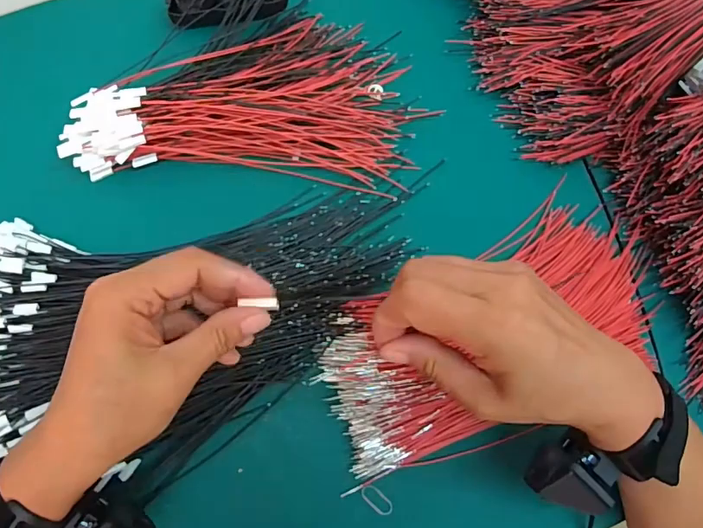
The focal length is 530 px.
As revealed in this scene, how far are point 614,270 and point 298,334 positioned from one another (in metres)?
0.245

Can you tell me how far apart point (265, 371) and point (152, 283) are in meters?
0.132

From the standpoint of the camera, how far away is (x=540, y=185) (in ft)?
1.336

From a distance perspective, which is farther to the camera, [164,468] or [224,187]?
[224,187]

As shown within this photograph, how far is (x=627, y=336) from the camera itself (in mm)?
355

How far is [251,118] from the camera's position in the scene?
380 millimetres

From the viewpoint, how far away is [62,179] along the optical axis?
382 mm

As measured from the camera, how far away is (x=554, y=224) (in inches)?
15.43

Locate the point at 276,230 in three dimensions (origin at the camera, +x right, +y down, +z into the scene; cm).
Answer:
(-5.3, -2.4, 37.3)

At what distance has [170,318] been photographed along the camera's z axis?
0.265 meters

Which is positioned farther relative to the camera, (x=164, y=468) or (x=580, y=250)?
(x=580, y=250)

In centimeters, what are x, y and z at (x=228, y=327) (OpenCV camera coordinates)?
(-5.7, 3.0, 24.5)

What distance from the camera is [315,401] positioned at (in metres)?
0.335

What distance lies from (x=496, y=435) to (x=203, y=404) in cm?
19.3

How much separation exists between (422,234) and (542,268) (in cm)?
9.4

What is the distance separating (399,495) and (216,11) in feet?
1.346

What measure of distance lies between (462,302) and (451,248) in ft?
0.556

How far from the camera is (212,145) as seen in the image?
380 mm

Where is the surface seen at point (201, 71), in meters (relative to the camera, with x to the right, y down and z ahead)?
(-0.114, -0.149, 0.383)

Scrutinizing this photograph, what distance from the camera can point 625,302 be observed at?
0.365 meters
